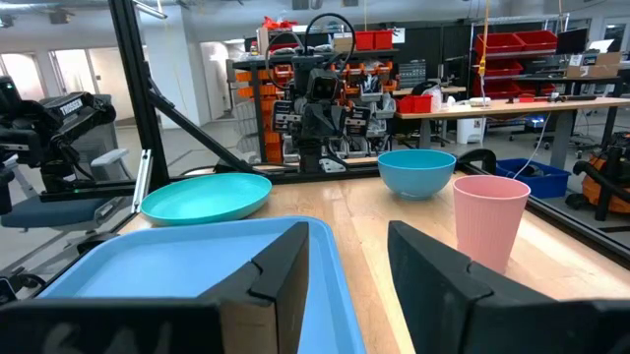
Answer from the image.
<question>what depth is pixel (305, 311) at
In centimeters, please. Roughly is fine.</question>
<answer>I'd say 35 cm.</answer>
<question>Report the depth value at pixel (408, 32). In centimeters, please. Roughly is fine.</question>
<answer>395 cm or so.</answer>
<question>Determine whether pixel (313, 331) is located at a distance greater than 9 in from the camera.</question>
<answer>Yes</answer>
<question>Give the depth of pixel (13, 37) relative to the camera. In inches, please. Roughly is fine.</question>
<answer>Estimated at 147 in.</answer>
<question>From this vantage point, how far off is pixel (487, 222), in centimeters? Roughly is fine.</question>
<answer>37 cm, roughly.</answer>
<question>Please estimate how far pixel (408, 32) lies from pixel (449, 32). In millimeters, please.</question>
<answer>About 504 mm, straight-line.</answer>
